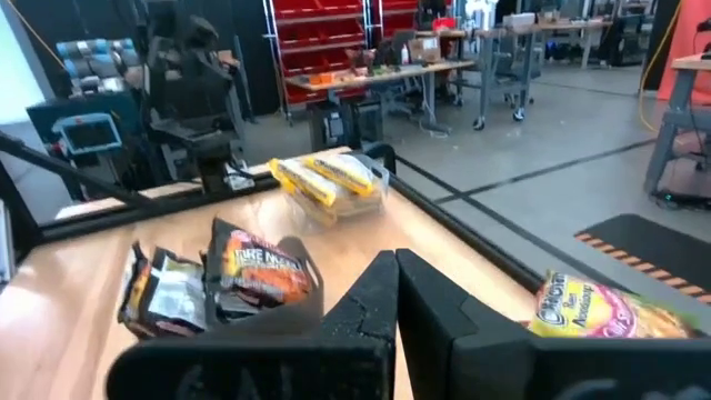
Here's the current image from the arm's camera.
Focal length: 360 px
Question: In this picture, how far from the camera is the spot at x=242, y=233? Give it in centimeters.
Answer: I'd say 43 cm.

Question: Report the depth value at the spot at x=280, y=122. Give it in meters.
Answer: Approximately 4.71 m.

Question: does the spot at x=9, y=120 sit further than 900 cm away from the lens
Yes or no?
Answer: no

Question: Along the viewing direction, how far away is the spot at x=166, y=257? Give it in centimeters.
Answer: 42 cm or so.

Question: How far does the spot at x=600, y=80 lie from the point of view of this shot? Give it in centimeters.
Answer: It's roughly 524 cm from the lens.

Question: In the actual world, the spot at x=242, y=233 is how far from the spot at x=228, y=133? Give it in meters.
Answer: I get 0.43 m.

